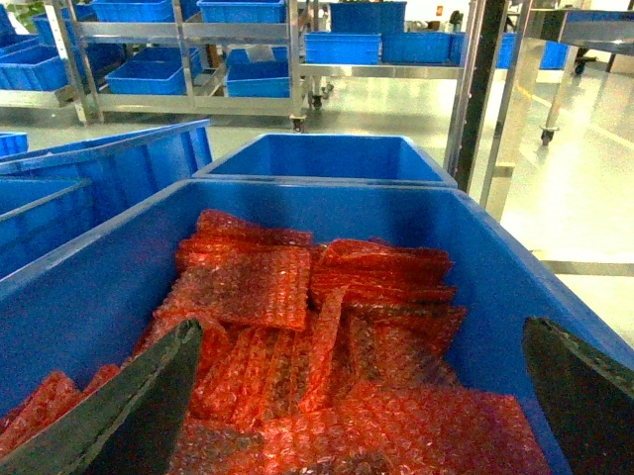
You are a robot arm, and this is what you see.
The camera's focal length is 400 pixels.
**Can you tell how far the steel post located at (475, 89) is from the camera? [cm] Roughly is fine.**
70

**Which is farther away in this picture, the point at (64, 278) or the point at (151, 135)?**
point at (151, 135)

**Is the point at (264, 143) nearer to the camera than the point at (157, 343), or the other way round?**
point at (157, 343)

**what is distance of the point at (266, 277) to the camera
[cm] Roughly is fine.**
39

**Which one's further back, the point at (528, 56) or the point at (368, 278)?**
point at (528, 56)

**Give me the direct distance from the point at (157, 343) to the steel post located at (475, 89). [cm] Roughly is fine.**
74

